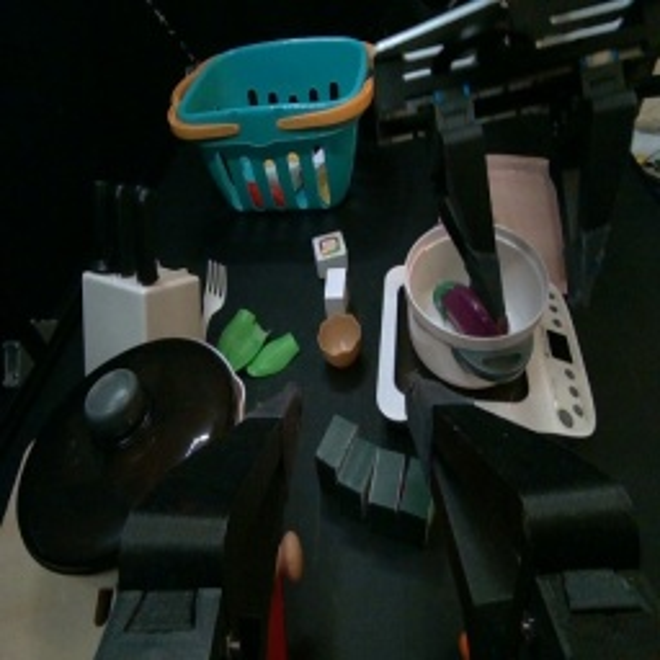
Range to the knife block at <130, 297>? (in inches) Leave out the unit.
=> 11.9
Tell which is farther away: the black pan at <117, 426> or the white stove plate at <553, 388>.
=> white stove plate
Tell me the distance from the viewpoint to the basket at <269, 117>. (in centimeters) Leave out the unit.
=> 46.4
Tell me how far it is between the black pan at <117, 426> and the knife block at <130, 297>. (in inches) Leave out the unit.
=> 5.4
